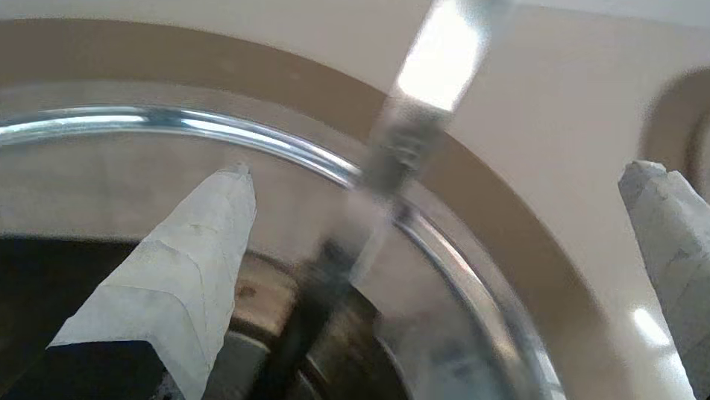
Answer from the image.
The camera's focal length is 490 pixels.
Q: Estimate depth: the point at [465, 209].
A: The camera sees the point at [465, 209] at a depth of 202 millimetres.
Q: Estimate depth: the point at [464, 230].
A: The camera sees the point at [464, 230] at a depth of 191 millimetres.
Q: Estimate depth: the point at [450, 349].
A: The camera sees the point at [450, 349] at a depth of 168 millimetres.
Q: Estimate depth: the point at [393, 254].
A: The camera sees the point at [393, 254] at a depth of 186 millimetres.
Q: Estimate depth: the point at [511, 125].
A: The camera sees the point at [511, 125] at a depth of 243 millimetres.
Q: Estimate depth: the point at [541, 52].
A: The camera sees the point at [541, 52] at a depth of 284 millimetres.
